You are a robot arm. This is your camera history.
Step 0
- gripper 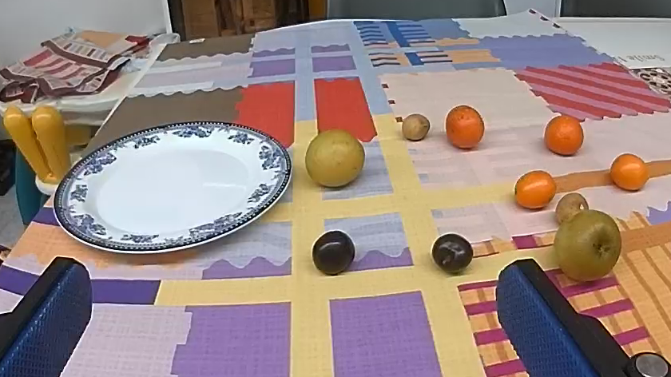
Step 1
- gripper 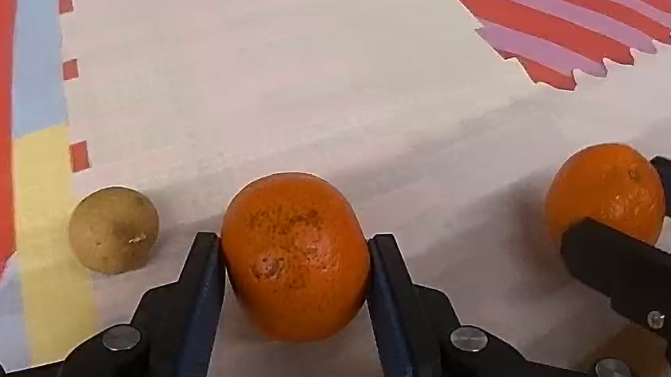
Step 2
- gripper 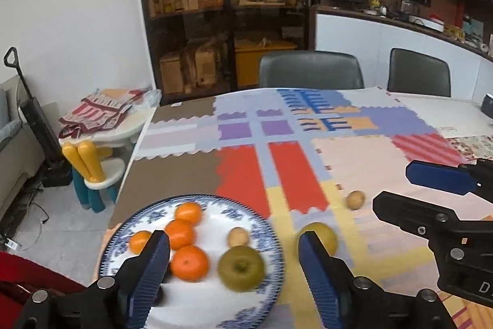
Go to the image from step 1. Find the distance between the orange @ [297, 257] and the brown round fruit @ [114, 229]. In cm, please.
approx 5.7 cm
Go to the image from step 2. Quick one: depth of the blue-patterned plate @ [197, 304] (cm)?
That's 22.6 cm.
